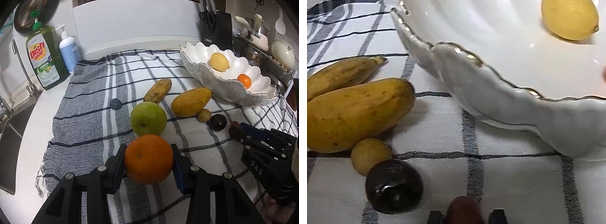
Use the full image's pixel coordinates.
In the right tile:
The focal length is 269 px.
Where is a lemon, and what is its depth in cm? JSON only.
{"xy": [570, 13], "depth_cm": 22.4}
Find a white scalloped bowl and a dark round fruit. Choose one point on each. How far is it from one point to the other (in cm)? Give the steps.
White scalloped bowl: pixel (549, 119), depth ≈ 10.5 cm
Dark round fruit: pixel (395, 186), depth ≈ 12.3 cm
Gap across the image ≈ 7.4 cm
Depth gap = 12.3 - 10.5 = 1.8 cm
Straight-line distance = √(gap across the image² + depth gap²) = √(7.4² + 1.8²) = 7.6 cm
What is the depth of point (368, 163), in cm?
13.8
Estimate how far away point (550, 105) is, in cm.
9.5
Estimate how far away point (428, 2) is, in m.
0.207
